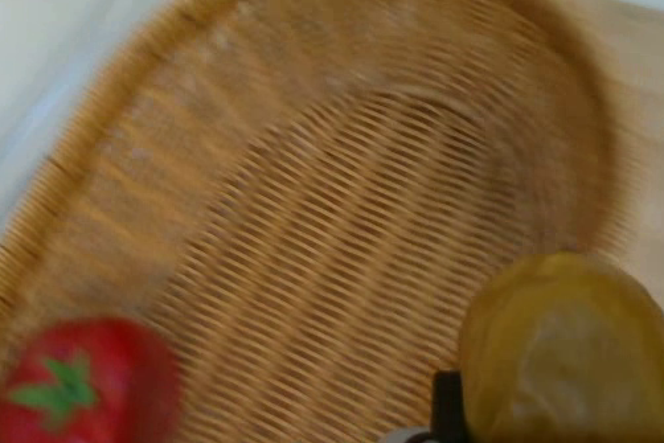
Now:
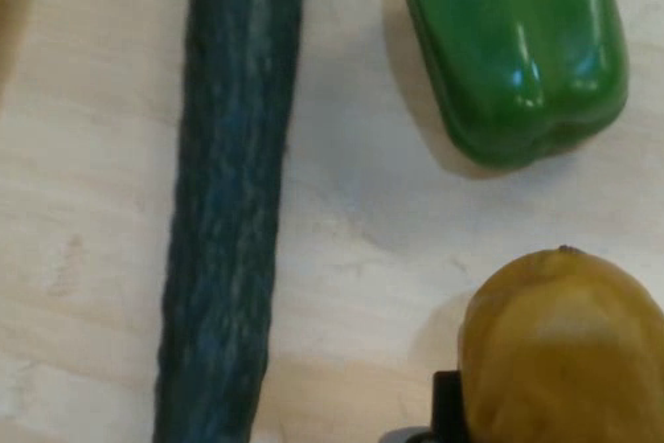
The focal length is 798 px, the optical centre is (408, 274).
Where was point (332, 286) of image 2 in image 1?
out of view
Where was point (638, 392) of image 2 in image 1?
moved
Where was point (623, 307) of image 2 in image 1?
moved
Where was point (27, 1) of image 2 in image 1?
hidden
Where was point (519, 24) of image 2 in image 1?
out of view
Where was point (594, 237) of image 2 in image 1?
out of view
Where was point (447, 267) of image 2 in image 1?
out of view
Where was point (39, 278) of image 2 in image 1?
out of view
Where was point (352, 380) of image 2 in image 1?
out of view
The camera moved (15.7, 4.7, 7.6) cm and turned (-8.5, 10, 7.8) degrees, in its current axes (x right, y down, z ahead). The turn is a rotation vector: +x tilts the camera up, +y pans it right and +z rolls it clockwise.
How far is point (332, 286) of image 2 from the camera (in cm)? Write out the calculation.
Same point in image 1: out of view, so can't triangulate
Depth ~ 30.1 cm
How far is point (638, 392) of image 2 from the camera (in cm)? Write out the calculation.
Same point in image 1: it moved, so can't triangulate
Depth ~ 14.3 cm
